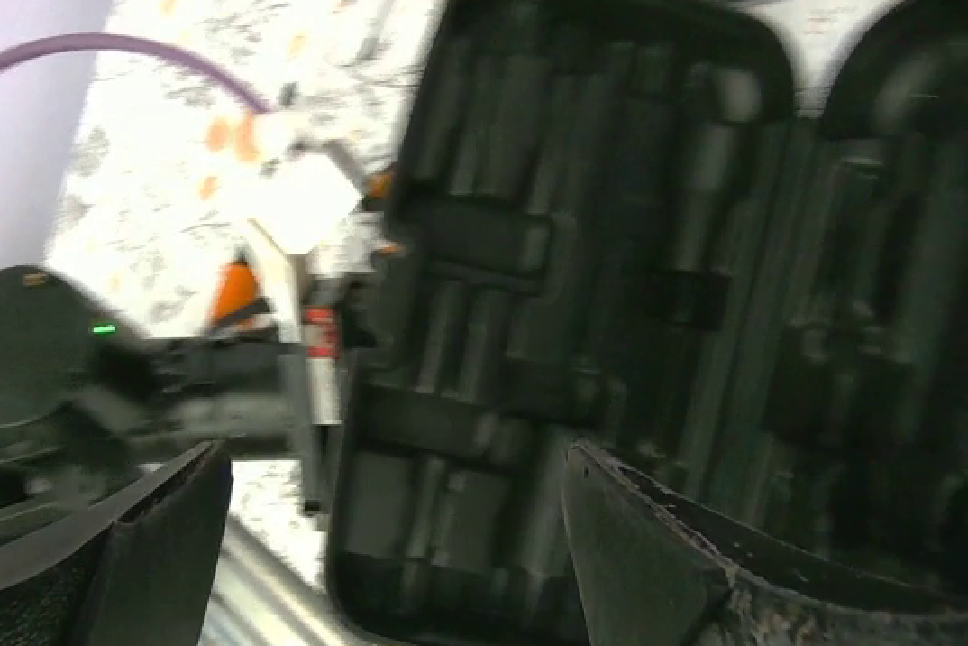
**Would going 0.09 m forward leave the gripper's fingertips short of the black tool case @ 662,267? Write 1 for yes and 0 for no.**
1

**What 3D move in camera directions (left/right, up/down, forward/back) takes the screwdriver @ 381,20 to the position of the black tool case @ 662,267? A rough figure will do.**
Right: 0.11 m, then down: 0.17 m, then back: 0.14 m.

